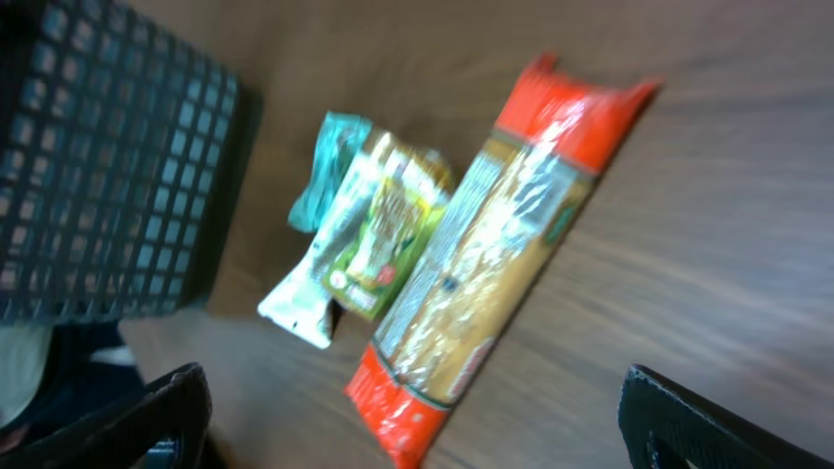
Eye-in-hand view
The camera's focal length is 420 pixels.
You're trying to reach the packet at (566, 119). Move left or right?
right
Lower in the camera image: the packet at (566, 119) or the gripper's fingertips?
the gripper's fingertips
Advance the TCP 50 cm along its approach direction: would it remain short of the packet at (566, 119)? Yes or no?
no
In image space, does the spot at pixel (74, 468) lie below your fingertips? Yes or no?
yes
